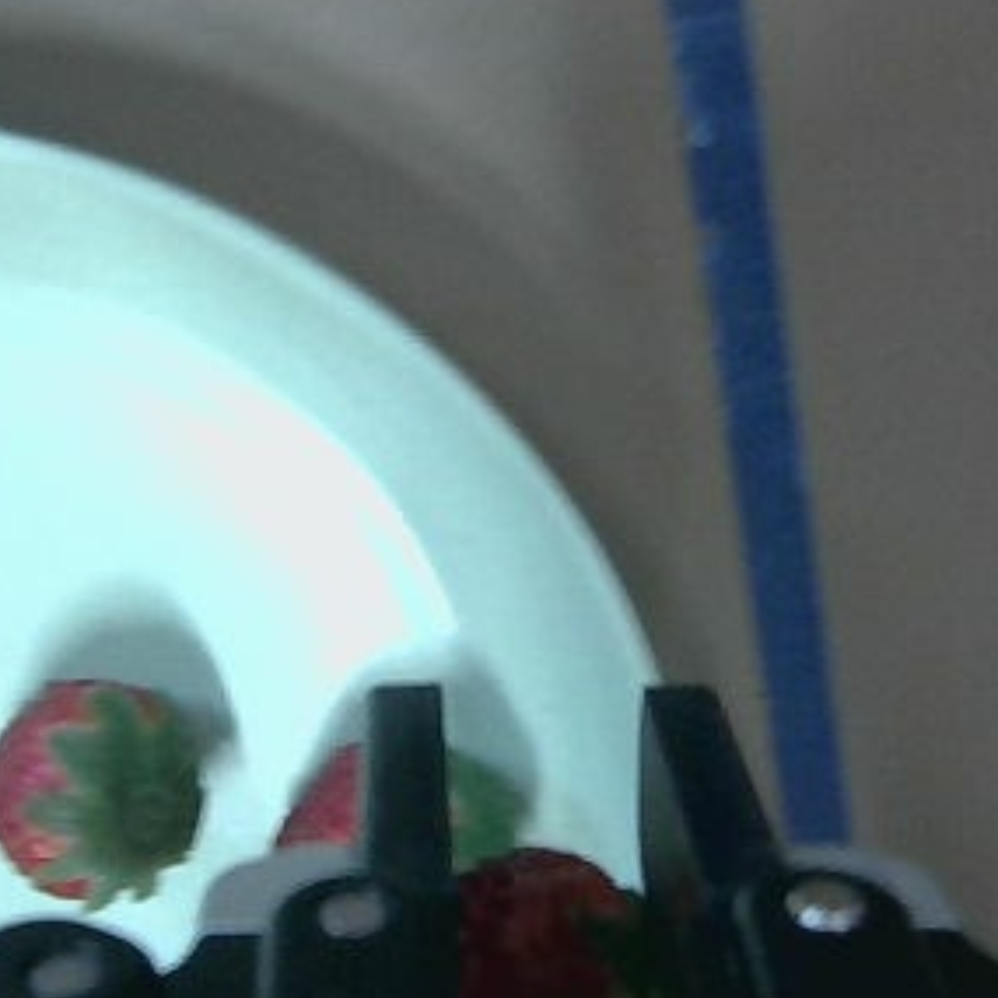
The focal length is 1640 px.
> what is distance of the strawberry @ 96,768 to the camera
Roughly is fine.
23 centimeters
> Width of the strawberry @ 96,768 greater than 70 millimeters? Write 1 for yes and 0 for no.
0
